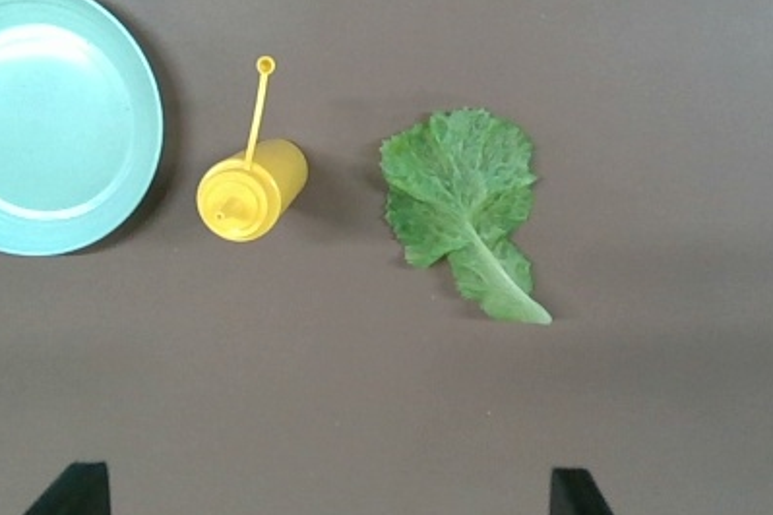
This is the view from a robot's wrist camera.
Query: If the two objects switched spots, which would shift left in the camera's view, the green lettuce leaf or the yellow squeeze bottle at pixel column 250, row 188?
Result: the green lettuce leaf
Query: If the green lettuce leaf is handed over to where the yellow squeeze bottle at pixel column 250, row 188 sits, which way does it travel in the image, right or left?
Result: left
